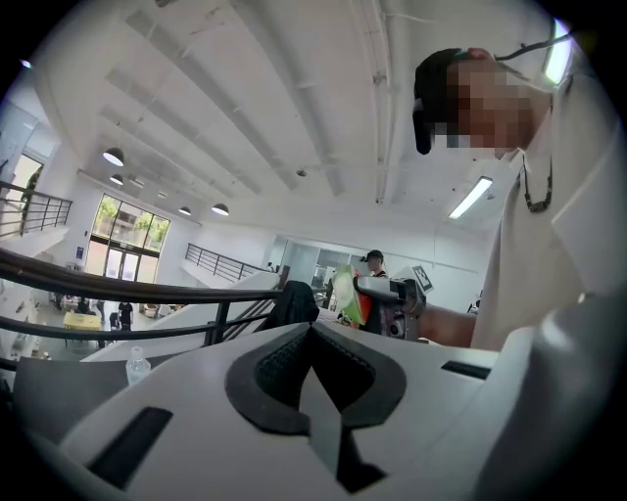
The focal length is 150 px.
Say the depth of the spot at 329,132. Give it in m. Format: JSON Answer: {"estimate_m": 2.20}
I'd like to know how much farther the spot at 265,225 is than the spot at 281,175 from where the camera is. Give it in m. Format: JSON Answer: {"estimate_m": 1.10}
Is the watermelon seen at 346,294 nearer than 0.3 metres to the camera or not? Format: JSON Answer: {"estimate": true}
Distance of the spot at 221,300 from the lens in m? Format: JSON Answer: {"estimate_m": 0.76}
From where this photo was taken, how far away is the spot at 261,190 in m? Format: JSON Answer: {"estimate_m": 5.09}
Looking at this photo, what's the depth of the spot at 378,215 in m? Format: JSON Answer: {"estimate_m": 3.60}
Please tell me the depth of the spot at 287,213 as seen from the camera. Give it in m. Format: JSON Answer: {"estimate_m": 4.74}
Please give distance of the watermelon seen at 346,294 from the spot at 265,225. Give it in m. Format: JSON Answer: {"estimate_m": 5.12}
